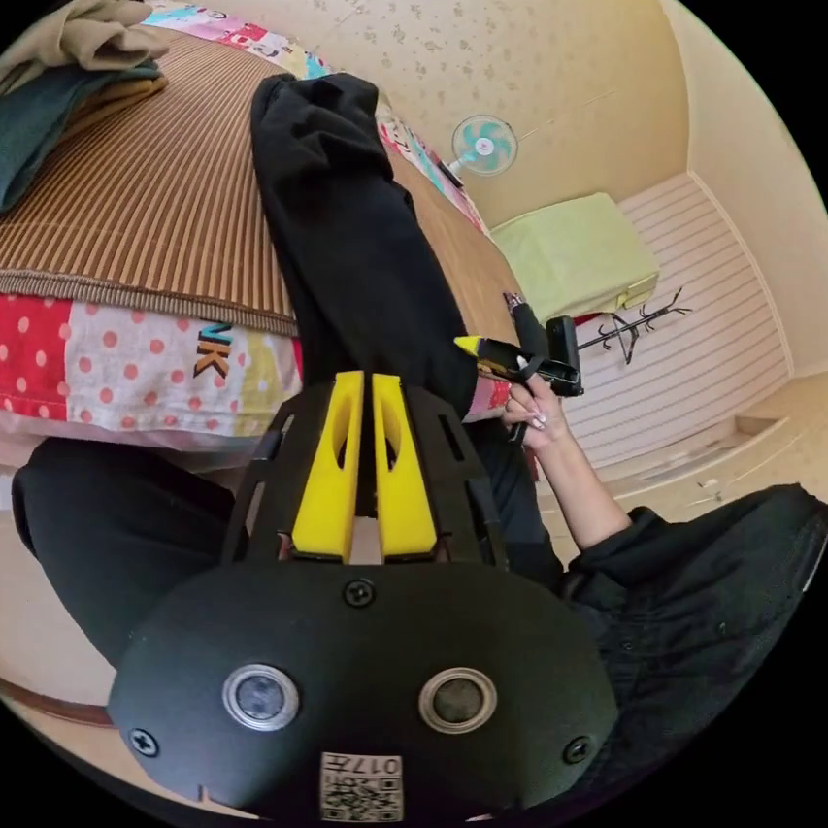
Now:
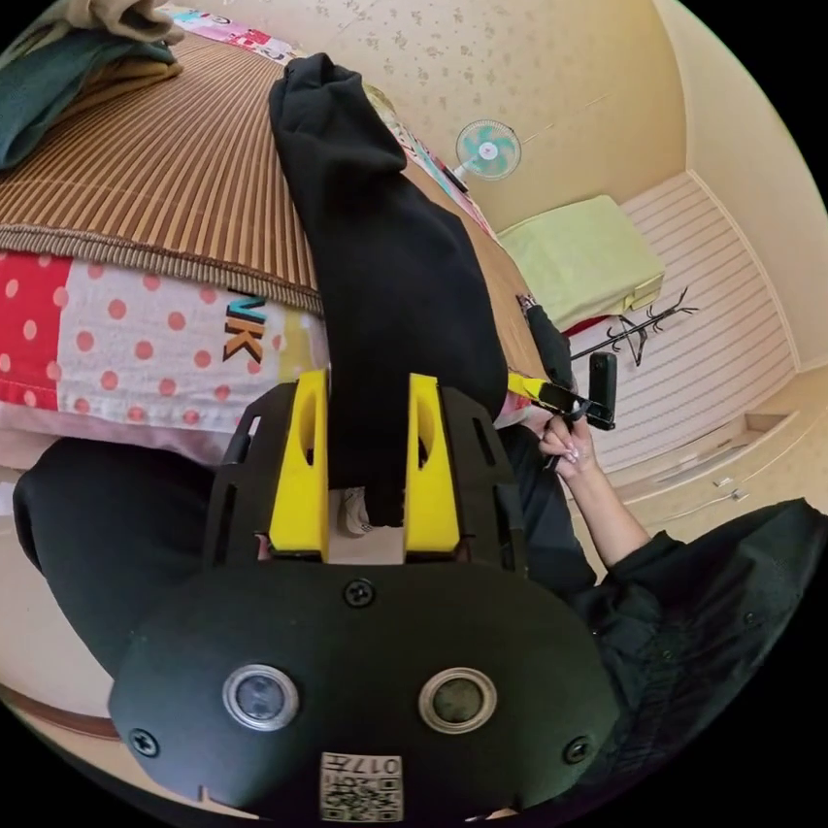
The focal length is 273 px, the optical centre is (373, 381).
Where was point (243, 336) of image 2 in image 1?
[212, 356]
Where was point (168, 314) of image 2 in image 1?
[150, 342]
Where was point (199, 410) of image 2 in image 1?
[177, 415]
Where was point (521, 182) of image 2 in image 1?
[518, 178]
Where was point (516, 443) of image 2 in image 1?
[488, 437]
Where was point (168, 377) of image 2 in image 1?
[151, 391]
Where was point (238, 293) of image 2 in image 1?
[208, 321]
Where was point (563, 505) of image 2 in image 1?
[530, 503]
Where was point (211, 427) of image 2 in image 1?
[187, 428]
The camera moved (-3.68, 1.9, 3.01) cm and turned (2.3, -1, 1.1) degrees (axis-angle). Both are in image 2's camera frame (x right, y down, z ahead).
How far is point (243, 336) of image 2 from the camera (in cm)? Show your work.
In image 1: (212, 356)
Lens distortion: too large to triangulate
Estimated depth ≈ 15.6 cm
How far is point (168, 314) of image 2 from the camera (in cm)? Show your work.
In image 1: (150, 342)
Lens distortion: too large to triangulate
Estimated depth ≈ 12.3 cm
